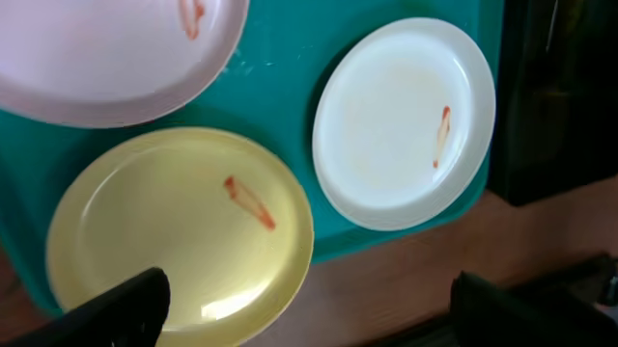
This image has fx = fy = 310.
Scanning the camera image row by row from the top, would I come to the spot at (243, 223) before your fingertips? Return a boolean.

true

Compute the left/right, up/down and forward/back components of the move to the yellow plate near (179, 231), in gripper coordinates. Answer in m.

0.109 m to the left, 0.084 m down, 0.140 m forward

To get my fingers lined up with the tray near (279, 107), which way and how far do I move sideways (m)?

0.026 m to the left

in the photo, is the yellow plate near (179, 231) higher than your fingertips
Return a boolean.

true

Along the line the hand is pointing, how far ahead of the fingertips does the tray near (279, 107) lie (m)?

0.190 m

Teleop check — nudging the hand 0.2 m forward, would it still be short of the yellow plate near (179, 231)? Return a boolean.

false

